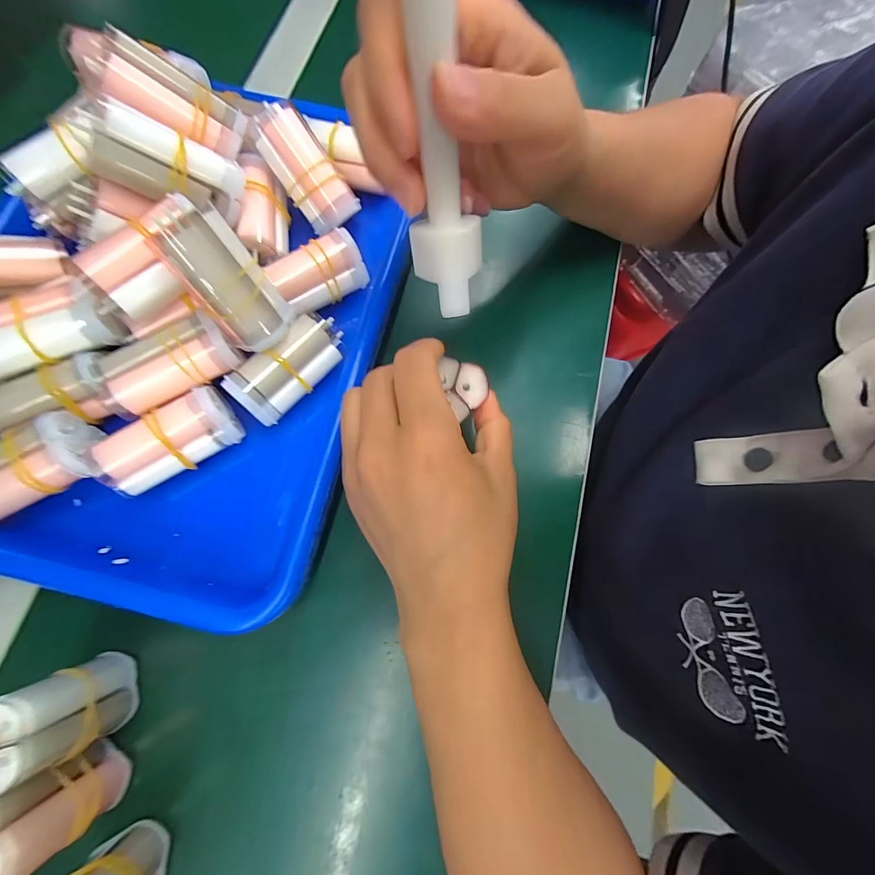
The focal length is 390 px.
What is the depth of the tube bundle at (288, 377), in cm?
21.7
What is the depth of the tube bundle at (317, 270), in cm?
23.5
